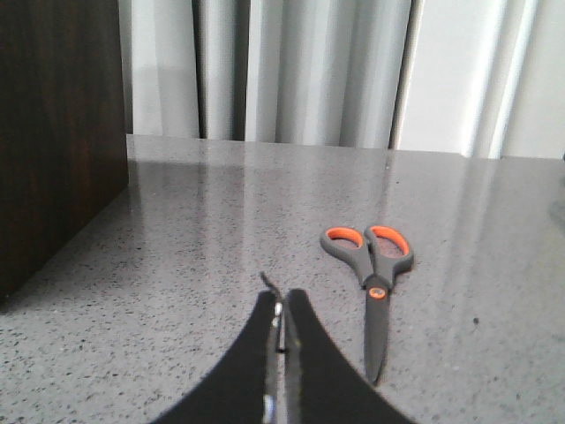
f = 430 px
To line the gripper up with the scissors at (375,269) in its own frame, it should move 7.1 cm right and 9.3 cm down.
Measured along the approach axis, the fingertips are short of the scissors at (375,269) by 19.2 cm.
